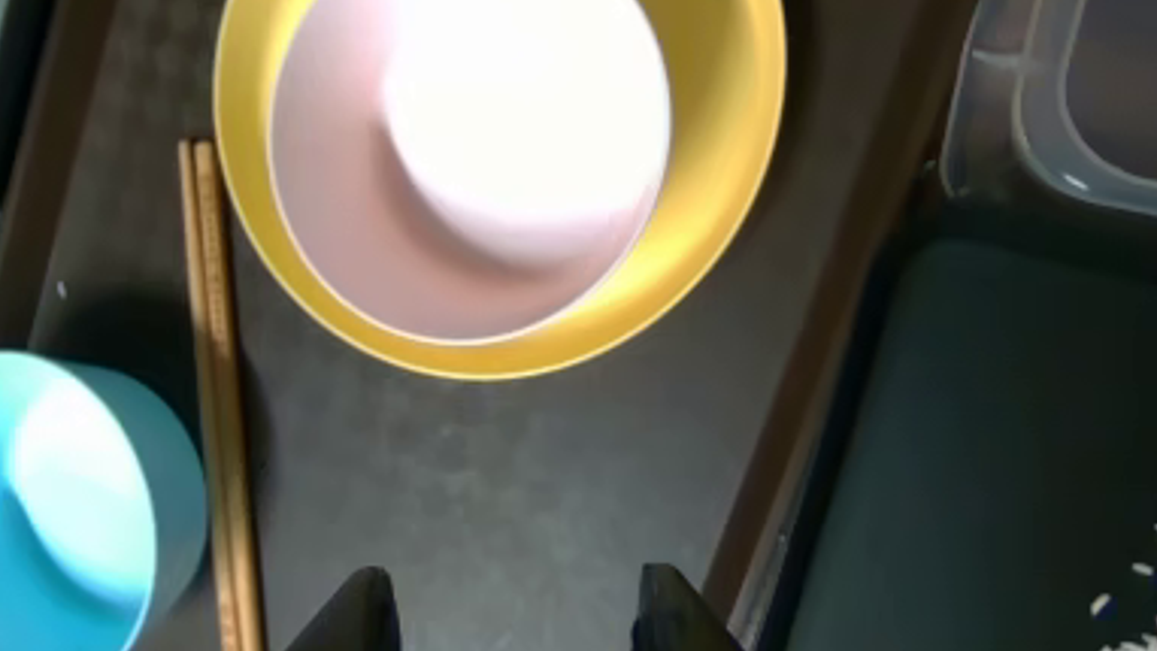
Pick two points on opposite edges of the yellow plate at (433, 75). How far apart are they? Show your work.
Real size ≈ 18.4 cm
Opposite edges: (216, 75), (782, 75)
Size in the image = 782 − 216 = 566 px
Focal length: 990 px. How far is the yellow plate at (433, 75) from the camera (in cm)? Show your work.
Depth = focal length × real size / size in the image = 990 × 18.4 / 566 = 32.2 cm
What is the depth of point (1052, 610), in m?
0.272
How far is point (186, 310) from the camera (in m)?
0.361
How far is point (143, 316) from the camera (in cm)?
36.7
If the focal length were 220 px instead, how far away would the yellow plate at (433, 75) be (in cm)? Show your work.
Depth = focal length × real size / size in the image = 220 × 18.4 / 566 = 7.2 cm
